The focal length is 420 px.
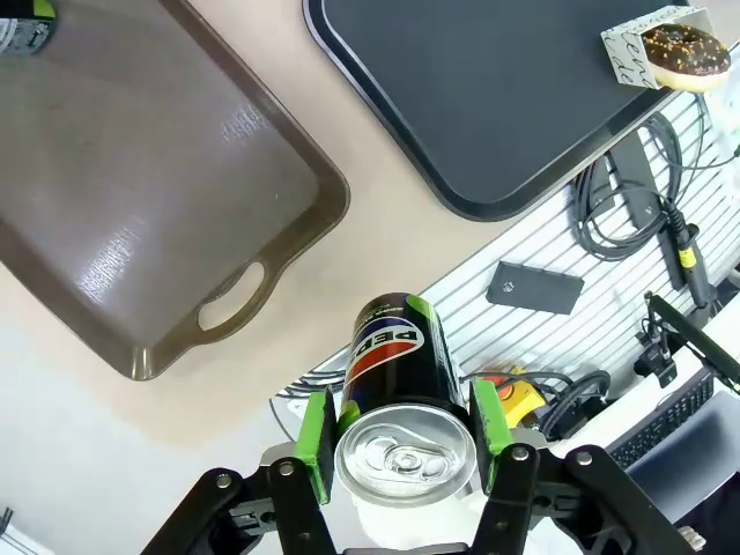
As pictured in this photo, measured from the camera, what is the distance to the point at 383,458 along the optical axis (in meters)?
0.128

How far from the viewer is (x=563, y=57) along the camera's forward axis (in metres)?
0.294

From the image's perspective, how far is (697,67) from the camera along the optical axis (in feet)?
0.732

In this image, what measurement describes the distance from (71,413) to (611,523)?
547 mm

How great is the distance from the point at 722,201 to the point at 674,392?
0.401 meters

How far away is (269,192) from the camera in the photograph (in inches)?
12.54

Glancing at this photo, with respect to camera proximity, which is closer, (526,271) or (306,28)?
(306,28)

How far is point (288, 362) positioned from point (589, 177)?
437mm

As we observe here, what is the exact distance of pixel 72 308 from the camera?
0.329 meters

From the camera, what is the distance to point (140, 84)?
26.0 cm

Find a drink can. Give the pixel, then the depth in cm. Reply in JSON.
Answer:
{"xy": [405, 399], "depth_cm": 12.9}

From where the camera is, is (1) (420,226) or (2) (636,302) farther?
(2) (636,302)

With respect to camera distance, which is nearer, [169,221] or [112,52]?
[112,52]

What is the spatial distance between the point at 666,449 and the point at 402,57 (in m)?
1.011

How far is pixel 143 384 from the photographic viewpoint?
1.297 ft

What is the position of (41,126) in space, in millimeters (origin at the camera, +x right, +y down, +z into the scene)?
(-274, -130, 255)

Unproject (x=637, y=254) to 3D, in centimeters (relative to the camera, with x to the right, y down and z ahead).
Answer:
(44.6, -4.6, 60.0)

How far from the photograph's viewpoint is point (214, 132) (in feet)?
0.948
